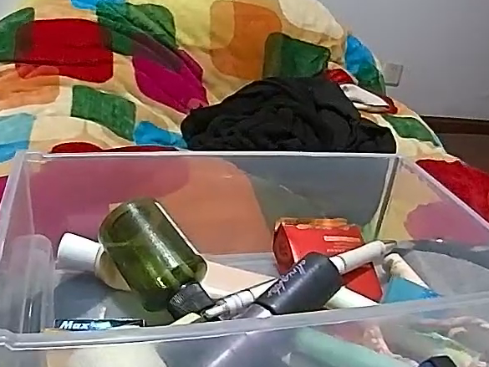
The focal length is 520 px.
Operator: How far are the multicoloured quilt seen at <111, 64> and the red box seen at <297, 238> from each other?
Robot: Close to 56.6 cm.
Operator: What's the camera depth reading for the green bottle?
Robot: Close to 26.4 cm.
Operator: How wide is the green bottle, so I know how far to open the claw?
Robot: About 3.9 cm.
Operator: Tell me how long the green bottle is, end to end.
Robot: That's around 7.2 cm.
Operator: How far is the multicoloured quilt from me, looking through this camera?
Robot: Close to 77.7 cm.
